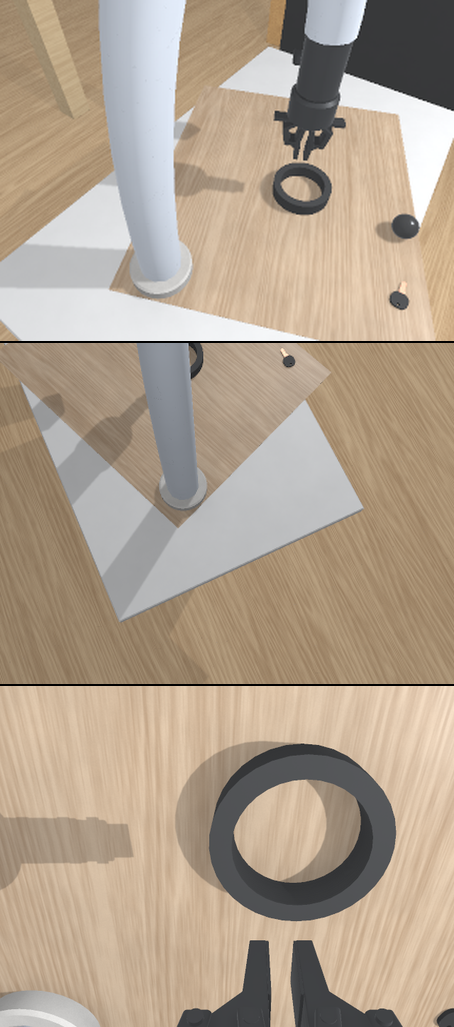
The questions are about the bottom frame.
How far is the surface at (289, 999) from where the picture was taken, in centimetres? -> 28.2 centimetres.
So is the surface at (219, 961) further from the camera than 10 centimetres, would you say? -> Yes.
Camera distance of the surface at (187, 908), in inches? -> 9.6 inches.
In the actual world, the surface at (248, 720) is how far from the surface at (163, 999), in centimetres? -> 22.2 centimetres.
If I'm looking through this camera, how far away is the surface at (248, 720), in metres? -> 0.181 metres.
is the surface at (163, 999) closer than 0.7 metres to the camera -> Yes.
